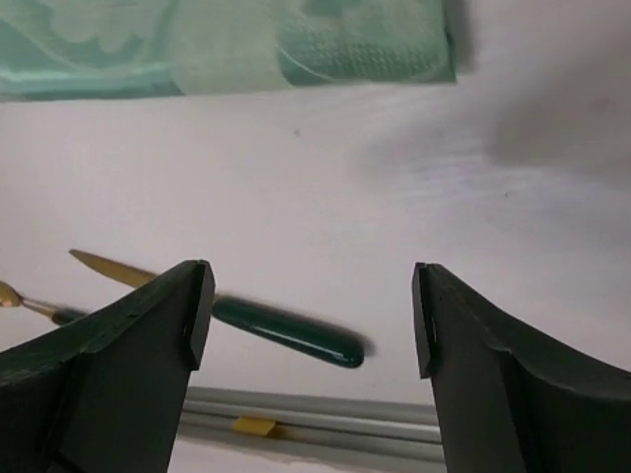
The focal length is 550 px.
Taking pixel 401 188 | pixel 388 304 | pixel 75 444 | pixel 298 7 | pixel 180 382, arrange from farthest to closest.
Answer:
1. pixel 388 304
2. pixel 401 188
3. pixel 298 7
4. pixel 180 382
5. pixel 75 444

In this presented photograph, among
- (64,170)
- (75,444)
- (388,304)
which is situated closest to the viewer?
(75,444)

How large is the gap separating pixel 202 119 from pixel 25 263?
0.230m

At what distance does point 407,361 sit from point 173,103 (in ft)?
0.474

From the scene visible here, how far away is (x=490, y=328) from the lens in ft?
0.313

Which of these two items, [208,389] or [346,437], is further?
[208,389]

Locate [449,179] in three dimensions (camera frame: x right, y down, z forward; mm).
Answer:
(43, -19, 173)

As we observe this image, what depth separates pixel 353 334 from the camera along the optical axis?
24.2 centimetres

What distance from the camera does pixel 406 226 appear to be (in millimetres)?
193

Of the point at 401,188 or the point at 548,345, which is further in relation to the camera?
the point at 401,188

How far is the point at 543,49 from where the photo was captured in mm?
136

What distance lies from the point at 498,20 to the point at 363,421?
20.6 cm

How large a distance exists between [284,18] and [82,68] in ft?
0.343

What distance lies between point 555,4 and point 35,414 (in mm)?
137

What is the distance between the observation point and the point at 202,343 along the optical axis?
0.501 ft

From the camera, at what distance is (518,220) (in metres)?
0.169

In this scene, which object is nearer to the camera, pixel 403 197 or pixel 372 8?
pixel 372 8

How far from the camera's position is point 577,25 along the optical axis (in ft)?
0.424

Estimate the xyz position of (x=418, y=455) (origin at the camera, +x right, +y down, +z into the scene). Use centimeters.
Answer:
(5.1, 10.7, 27.0)

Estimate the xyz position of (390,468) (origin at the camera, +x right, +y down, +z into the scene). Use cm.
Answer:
(3.8, 11.8, 28.1)

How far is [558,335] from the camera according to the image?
0.186 meters

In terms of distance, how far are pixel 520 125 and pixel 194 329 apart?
10.6 cm

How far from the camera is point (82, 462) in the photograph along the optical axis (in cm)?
8.2
